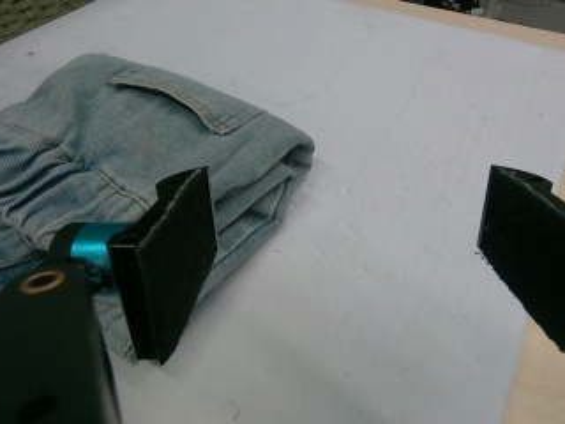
Seen from the camera, the spot at pixel (357, 48) lies at a depth of 370 millimeters.
The distance between the camera and the spot at pixel (248, 175) comes out to 214 millimeters.
From the viewpoint of this photo, the spot at pixel (523, 347) is 189 millimeters away.
Judging by eye, the spot at pixel (210, 69) is 364 millimeters from the camera.
